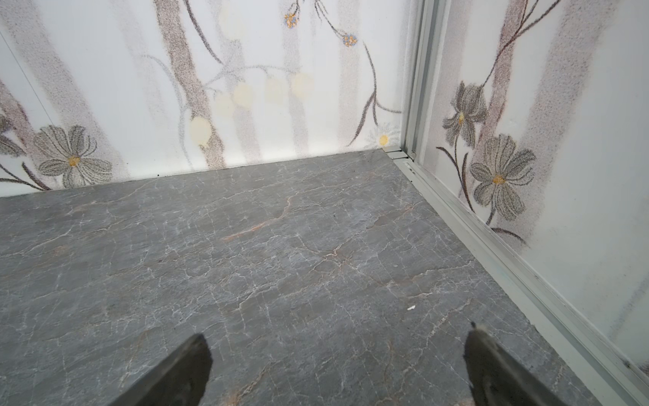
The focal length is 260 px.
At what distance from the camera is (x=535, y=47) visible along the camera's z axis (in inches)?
10.46

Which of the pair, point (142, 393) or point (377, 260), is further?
point (377, 260)

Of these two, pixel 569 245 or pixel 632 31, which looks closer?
pixel 632 31

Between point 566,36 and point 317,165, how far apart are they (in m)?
0.334

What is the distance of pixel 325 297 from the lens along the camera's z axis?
24.2 cm

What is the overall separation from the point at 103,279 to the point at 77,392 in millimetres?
107

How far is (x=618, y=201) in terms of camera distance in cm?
21.5

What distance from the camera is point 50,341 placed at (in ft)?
0.733

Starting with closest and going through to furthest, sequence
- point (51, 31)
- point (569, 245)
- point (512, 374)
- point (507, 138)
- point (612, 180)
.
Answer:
point (512, 374), point (612, 180), point (569, 245), point (507, 138), point (51, 31)

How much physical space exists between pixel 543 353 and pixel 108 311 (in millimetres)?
369

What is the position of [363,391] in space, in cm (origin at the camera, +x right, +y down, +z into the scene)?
(2.8, 12.5, 18.2)

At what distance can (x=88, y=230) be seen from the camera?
336 mm

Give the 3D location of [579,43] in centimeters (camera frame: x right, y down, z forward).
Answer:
(23.6, -13.9, 22.6)

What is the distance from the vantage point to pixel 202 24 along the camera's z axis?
15.39 inches

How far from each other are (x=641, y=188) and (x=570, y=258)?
0.090 meters

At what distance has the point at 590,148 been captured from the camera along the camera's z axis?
0.230 m

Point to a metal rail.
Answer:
(515, 283)

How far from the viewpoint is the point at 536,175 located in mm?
285
